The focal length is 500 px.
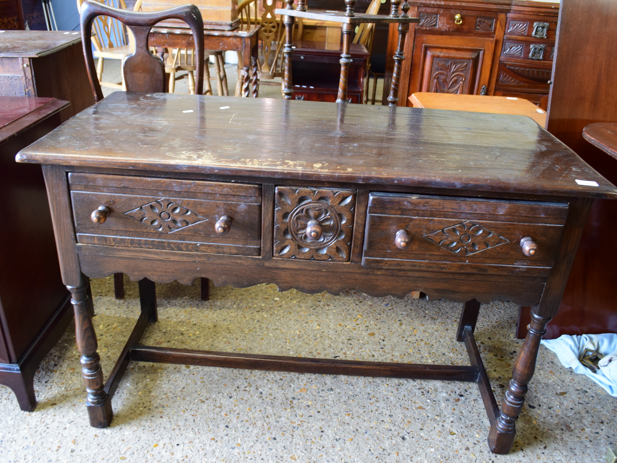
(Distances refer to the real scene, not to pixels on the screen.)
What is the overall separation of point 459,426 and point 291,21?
1655 millimetres

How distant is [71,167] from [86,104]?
1.26 meters

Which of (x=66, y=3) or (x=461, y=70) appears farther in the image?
(x=66, y=3)

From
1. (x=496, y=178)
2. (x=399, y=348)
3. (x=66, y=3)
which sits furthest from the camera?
(x=66, y=3)

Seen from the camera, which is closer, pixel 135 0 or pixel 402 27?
pixel 402 27

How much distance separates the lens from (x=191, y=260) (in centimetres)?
133

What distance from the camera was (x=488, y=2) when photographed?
139 inches

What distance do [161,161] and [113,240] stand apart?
0.28 m

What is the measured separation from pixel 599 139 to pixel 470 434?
99cm

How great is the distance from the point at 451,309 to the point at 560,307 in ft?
1.41

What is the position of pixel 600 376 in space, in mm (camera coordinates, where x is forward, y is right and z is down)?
(1840, 1065, 529)

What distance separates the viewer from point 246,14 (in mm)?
4405

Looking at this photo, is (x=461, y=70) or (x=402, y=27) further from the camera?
(x=461, y=70)

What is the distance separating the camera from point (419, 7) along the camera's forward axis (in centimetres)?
361

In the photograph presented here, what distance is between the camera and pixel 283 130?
4.79 feet

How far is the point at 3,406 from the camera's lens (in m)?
1.61

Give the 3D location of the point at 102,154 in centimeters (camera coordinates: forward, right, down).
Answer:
(118, -49, -18)

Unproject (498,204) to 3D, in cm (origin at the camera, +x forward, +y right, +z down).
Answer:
(120, 45, -7)

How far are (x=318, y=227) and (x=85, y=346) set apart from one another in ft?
2.62

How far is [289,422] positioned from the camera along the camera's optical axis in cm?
162

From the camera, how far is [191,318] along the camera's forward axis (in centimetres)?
208

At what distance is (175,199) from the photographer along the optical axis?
1235mm

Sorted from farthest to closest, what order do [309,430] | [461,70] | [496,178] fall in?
1. [461,70]
2. [309,430]
3. [496,178]
